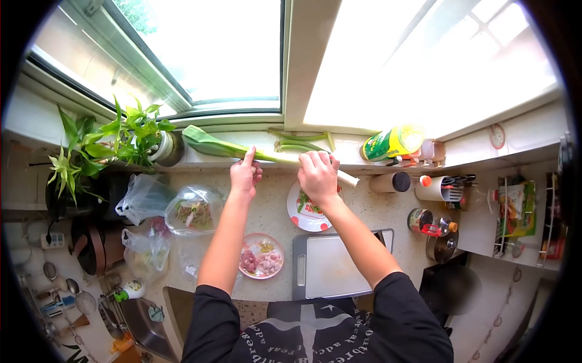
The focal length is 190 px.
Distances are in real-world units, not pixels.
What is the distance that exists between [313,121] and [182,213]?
497 mm

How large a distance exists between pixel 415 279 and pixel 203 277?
2.996 feet

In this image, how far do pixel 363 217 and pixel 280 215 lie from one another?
0.330 metres

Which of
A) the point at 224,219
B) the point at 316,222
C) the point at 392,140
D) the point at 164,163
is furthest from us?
the point at 316,222

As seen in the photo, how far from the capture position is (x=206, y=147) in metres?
0.482

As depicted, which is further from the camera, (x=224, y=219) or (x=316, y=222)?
(x=316, y=222)

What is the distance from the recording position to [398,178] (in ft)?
1.662

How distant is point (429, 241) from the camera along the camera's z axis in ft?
2.124

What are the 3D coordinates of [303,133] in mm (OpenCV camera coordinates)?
(52, -132, 552)

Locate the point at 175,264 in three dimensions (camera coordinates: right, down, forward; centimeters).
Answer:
(-46.8, 37.0, 62.9)

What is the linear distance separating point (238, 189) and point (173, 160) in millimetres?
244

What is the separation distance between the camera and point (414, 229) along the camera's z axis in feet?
2.083

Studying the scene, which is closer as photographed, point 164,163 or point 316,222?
point 164,163

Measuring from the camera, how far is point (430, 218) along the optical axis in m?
0.585

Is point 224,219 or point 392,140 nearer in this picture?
point 392,140

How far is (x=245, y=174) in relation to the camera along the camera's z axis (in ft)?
1.476

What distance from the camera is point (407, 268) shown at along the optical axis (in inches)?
26.44

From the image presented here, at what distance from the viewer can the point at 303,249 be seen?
25.74 inches

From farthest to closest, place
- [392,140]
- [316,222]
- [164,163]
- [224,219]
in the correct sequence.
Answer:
[316,222]
[164,163]
[224,219]
[392,140]

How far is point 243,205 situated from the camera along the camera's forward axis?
43.7 centimetres

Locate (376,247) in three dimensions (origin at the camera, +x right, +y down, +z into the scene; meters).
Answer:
(0.209, 0.162, 0.373)

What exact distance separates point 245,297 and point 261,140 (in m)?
0.608

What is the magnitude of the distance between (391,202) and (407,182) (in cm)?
21.4
